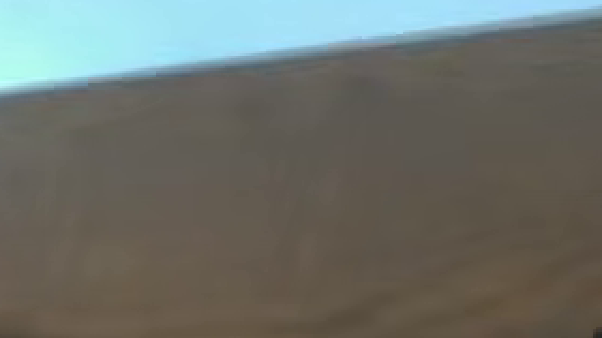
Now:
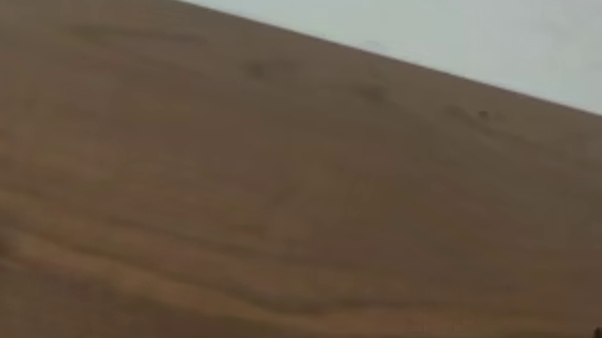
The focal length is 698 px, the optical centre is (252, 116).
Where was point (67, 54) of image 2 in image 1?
[73, 165]
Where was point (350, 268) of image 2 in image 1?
[384, 266]
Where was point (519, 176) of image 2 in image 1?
[525, 110]
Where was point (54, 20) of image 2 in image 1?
[53, 137]
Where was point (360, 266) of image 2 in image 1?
[393, 260]
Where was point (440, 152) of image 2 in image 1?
[442, 118]
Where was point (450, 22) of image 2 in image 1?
out of view
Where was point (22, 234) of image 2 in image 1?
out of view
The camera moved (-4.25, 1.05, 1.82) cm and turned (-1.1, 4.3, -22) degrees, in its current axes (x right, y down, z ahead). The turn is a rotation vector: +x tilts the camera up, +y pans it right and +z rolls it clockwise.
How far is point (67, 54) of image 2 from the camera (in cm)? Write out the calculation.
Same point in image 1: (73, 165)
Lens distortion: small
With the camera's turn undone = (73, 165) rotated by (1.1, -4.3, 22) degrees = (14, 71)
Shift in x = 14 - 67 = -53 px
Pixels from centre = 14 - 252 = -238 px
Depth = (focal length × move right - pixels from centre × move ahead) / shift = (698 × (-4.25) - (-238) × 1.82) / (-53) = (-2966.5 - (-433.16)) / (-53) = -2533.34 / (-53) = 47.8 cm
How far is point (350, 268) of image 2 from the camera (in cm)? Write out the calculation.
Same point in image 1: (384, 266)
Lens distortion: small
With the camera's turn undone = (384, 266) rotated by (1.1, -4.3, 22) degrees = (269, 279)
Shift in x = 269 - 350 = -81 px
Pixels from centre = 269 - 252 = 17 px
Depth = (focal length × move right - pixels from centre × move ahead) / shift = (698 × (-4.25) - 17 × 1.82) / (-81) = (-2966.5 - 30.94) / (-81) = -2997.44 / (-81) = 37.0 cm
